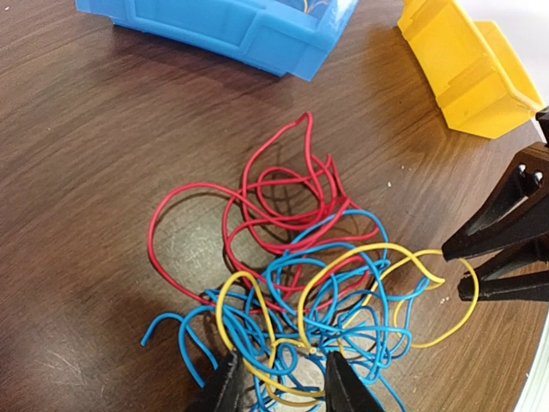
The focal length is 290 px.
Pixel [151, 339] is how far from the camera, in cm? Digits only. 11.1
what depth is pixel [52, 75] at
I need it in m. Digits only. 0.121
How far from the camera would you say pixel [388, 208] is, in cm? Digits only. 17.7
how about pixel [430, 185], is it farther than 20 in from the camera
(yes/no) No.
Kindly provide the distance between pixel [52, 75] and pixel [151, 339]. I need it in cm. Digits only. 15.9
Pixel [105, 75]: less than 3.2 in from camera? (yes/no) No.
